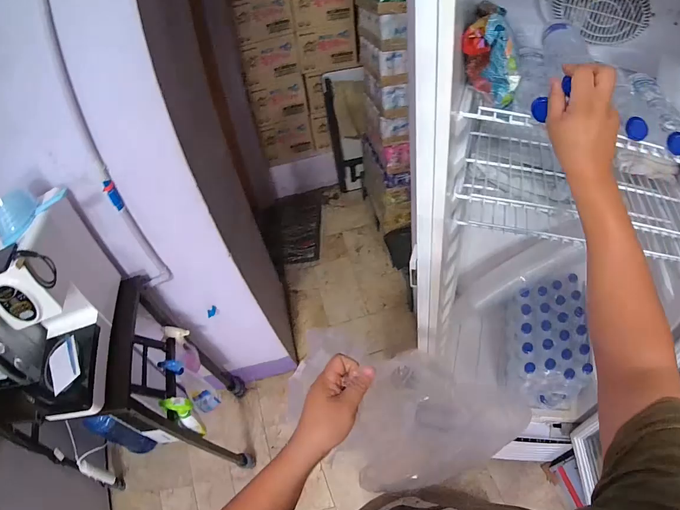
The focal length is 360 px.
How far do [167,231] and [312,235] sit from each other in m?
1.317

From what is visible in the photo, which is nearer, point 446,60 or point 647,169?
point 446,60

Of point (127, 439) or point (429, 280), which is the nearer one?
point (429, 280)

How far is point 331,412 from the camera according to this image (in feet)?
1.184

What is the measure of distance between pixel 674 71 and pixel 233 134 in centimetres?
184.8

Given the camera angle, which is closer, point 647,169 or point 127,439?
point 647,169

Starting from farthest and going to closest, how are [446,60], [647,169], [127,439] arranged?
1. [127,439]
2. [647,169]
3. [446,60]

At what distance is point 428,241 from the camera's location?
0.518 meters

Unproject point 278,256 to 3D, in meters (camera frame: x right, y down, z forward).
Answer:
(-0.338, 0.006, 1.959)

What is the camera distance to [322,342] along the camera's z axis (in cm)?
56.2

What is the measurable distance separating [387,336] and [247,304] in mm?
694

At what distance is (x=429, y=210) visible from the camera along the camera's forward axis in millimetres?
476

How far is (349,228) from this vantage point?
84.68 inches

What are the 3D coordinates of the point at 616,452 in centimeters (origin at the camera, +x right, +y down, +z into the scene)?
(20.8, 16.1, 19.2)

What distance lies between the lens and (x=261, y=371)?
150.8cm

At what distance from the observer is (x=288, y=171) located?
2379mm

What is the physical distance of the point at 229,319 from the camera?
1.213m

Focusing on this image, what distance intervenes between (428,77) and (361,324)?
1.430m

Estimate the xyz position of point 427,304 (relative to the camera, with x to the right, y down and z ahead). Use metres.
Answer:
(0.156, 0.090, 0.635)

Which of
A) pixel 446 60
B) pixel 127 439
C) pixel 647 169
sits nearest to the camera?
pixel 446 60

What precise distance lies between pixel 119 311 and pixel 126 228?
260mm

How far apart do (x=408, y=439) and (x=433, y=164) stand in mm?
423

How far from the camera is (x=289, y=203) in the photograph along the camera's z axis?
248.8 cm
